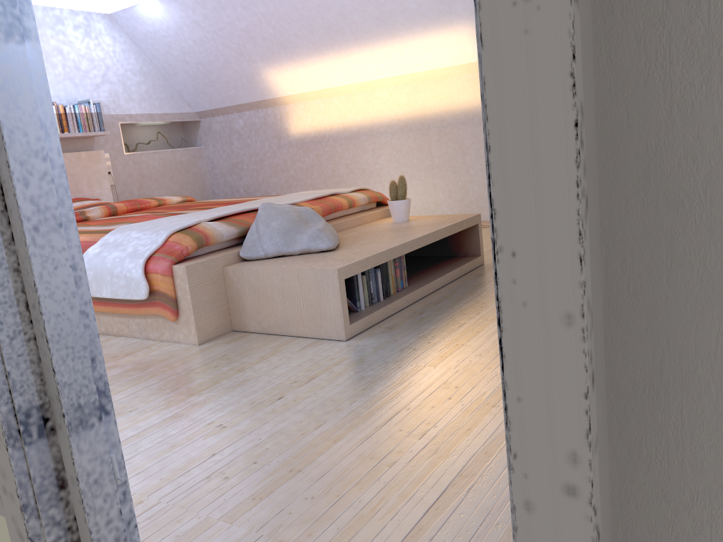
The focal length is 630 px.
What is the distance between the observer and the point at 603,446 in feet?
2.16

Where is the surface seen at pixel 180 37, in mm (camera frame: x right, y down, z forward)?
(-1650, -2124, 5755)

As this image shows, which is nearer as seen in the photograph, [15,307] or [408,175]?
[15,307]

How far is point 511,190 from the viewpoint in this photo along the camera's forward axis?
49 cm

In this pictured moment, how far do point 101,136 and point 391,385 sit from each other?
4.70 m

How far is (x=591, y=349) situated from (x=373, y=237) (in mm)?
2807

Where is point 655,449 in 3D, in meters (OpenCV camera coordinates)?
(0.30, 0.18, 0.65)

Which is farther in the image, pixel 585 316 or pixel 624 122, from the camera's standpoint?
pixel 624 122

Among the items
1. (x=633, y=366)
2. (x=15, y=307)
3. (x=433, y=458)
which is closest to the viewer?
(x=633, y=366)

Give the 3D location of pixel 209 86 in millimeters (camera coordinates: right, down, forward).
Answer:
(-1488, -1810, 6214)

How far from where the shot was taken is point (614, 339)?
0.65m

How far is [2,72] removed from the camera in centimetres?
101

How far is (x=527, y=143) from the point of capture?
1.56 feet

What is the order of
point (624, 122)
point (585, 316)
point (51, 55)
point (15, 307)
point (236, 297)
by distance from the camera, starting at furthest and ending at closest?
point (51, 55), point (236, 297), point (15, 307), point (624, 122), point (585, 316)

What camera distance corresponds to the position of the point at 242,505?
145 cm

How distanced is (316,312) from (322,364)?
348 mm

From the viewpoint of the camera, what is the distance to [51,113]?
110 cm

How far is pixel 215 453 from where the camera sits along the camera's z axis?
173 cm

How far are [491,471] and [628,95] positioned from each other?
1.09 m

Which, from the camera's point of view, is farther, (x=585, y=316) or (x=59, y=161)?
(x=59, y=161)

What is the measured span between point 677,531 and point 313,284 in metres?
2.05

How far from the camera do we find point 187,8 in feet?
17.8

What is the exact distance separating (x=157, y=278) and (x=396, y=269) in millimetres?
1112
